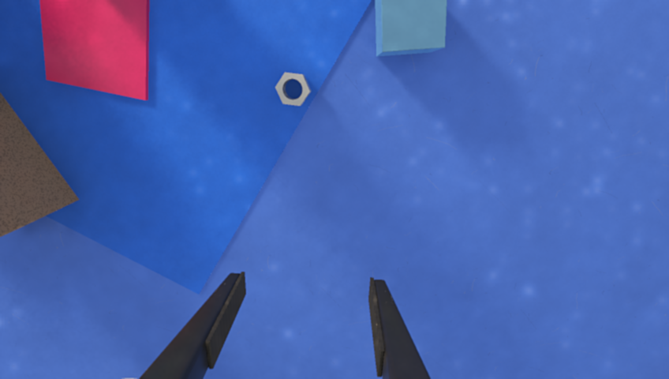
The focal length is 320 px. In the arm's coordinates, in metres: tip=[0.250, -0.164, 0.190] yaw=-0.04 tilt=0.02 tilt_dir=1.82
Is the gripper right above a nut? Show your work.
Nut: pixel (282, 88)
Going straight down, the gripper lands at: (325, 184)
Offset right in the image: about -0.029 m
Offset up in the image: about 0.067 m
Image right, in the arm's axes = (cos(yaw), sin(yaw)) = (cos(-0.04), sin(-0.04)) = (0.999, -0.040)
Image up, in the arm's axes = (-sin(yaw), cos(yaw)) = (0.040, 0.999)
Move = offset right * image right + offset up * image up = -0.029 * (0.999, -0.040) + 0.067 * (0.040, 0.999) = (-0.026, 0.068) m
New position = tip + move = (0.250, -0.164) + (-0.026, 0.068) = (0.224, -0.096) m
Length of the move = sqrt((-0.026)^2 + 0.068^2) = 0.073 m
Lined up (within 0.02 m)? 0.073 >= 0.02, so no
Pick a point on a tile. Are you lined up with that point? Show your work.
Tile: pixel (98, 44)
Going straight down, the gripper lands at: (325, 184)
Offset right in the image: about -0.148 m
Offset up in the image: about 0.089 m
Image right, in the arm's axes = (cos(yaw), sin(yaw)) = (cos(-0.04), sin(-0.04)) = (0.999, -0.040)
Image up, in the arm's axes = (-sin(yaw), cos(yaw)) = (0.040, 0.999)
Move = offset right * image right + offset up * image up = -0.148 * (0.999, -0.040) + 0.089 * (0.040, 0.999) = (-0.144, 0.095) m
New position = tip + move = (0.250, -0.164) + (-0.144, 0.095) = (0.106, -0.069) m
Length of the move = sqrt((-0.144)^2 + 0.095^2) = 0.173 m
Lined up (within 0.02 m)? 0.173 >= 0.02, so no
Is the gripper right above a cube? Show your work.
Cube: pixel (409, 26)
Going straight down, the gripper lands at: (325, 184)
Offset right in the image: about 0.044 m
Offset up in the image: about 0.102 m
Image right, in the arm's axes = (cos(yaw), sin(yaw)) = (cos(-0.04), sin(-0.04)) = (0.999, -0.040)
Image up, in the arm's axes = (-sin(yaw), cos(yaw)) = (0.040, 0.999)
Move = offset right * image right + offset up * image up = 0.044 * (0.999, -0.040) + 0.102 * (0.040, 0.999) = (0.048, 0.100) m
New position = tip + move = (0.250, -0.164) + (0.048, 0.100) = (0.298, -0.064) m
Length of the move = sqrt(0.048^2 + 0.100^2) = 0.111 m
Lined up (within 0.02 m)? 0.111 >= 0.02, so no
